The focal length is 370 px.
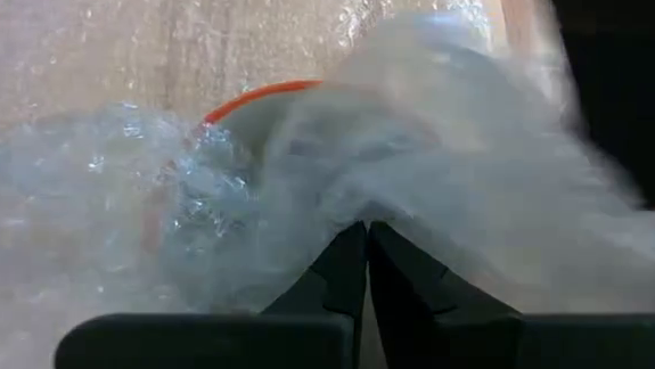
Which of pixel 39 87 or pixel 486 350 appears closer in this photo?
pixel 486 350

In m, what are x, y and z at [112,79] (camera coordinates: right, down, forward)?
(-0.085, -0.042, 0.147)

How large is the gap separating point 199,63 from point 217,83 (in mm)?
12

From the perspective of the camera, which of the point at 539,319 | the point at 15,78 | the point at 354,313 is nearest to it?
the point at 539,319

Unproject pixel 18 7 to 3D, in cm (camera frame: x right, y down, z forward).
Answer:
(-12.2, -7.0, 14.8)

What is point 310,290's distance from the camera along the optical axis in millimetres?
65

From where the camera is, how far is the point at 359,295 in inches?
2.58

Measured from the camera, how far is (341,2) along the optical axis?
0.173 metres

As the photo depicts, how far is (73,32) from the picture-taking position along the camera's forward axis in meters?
0.149

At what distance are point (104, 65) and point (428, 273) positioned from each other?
0.148 metres

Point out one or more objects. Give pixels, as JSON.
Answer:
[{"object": "bubble wrap", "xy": [368, 206]}]

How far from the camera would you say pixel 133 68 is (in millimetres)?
150

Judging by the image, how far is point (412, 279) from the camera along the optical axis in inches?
2.73

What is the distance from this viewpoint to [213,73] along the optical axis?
15.4 centimetres

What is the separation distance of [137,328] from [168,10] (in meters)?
0.159

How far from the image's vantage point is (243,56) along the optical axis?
0.158 m

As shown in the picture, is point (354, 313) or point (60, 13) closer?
point (354, 313)

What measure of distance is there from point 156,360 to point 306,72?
14.2 centimetres
